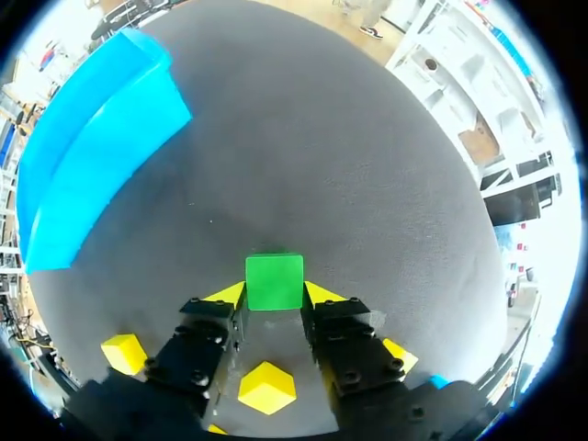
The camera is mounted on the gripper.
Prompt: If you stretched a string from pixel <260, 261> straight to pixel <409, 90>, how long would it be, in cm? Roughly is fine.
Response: About 25 cm.

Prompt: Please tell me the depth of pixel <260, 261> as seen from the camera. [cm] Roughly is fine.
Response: About 9 cm.

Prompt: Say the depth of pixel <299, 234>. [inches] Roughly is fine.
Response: About 5 in.

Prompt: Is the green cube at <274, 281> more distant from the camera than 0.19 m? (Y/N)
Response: N.

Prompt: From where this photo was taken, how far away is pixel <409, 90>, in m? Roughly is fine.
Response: About 0.16 m.

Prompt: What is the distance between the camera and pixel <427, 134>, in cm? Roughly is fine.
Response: About 15 cm.

